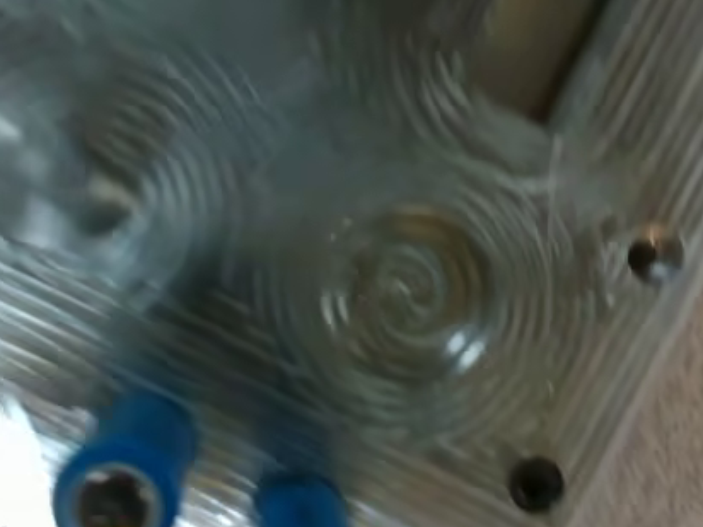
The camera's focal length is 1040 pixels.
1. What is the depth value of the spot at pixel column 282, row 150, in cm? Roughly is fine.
19cm
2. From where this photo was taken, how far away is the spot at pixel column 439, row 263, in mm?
191mm
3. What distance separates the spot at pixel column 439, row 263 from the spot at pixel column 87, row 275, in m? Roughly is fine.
0.06m
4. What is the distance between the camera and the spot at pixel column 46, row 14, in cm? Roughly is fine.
18cm
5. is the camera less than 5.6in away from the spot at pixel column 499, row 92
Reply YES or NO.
NO
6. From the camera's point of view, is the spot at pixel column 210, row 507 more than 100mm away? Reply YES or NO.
YES
